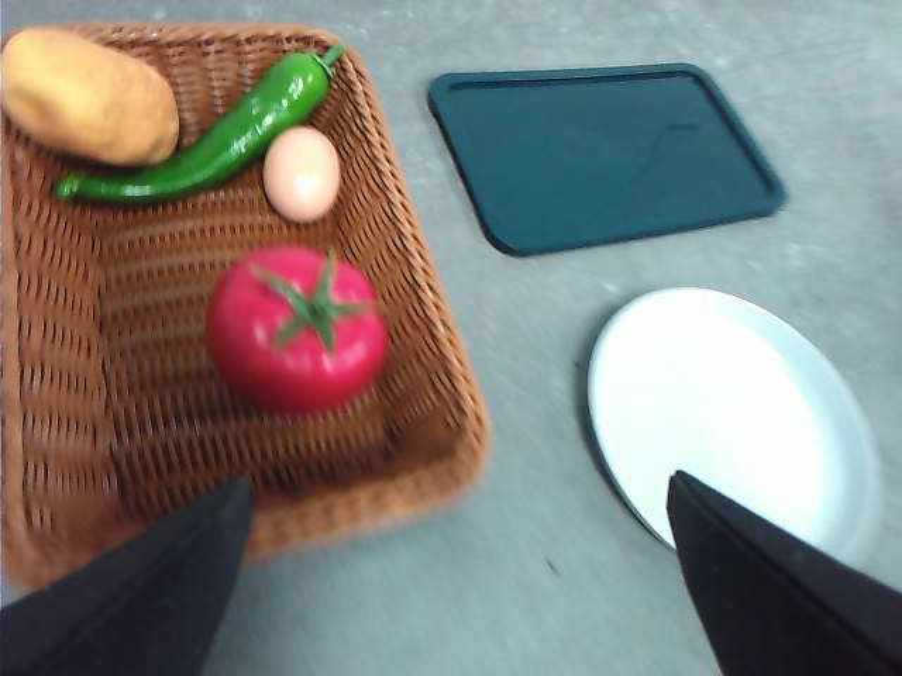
**Question:** Relative to the orange-yellow oval fruit at pixel column 88, row 99, is a rightward gripper move in the camera view a move toward or away from it?
**Answer:** Away from

**Question:** Suppose a robot drags the basket at pixel column 85, row 409 a little to the right. Relative to the image, is that toward the centre or away from the centre?
**Answer:** Toward the centre

**Question:** For a person standing opposite the camera and facing it, which side of the egg at pixel column 302, row 173 is the orange-yellow oval fruit at pixel column 88, row 99 on from their point of view, right or left?
**Answer:** Right

**Question:** In a left-right flipped copy of this image, is the egg at pixel column 302, row 173 to the right or left of the gripper?
**Answer:** Right

**Question:** Going by the picture, should the green chili pepper at pixel column 212, row 141 be shifted right or left to make it more off-centre?
**Answer:** Left

